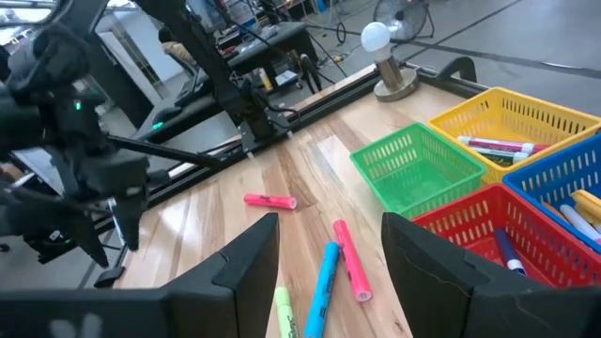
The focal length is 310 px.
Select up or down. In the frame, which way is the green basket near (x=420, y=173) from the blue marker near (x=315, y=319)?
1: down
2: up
2
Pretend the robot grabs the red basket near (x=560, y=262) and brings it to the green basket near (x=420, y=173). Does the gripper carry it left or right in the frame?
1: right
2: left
2
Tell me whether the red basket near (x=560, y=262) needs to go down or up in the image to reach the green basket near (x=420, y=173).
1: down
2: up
2
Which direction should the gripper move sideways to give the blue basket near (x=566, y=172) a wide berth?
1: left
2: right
1
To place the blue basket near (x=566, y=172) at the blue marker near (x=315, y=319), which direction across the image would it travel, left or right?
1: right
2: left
2
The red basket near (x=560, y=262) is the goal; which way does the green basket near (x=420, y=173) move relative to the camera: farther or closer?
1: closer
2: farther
1
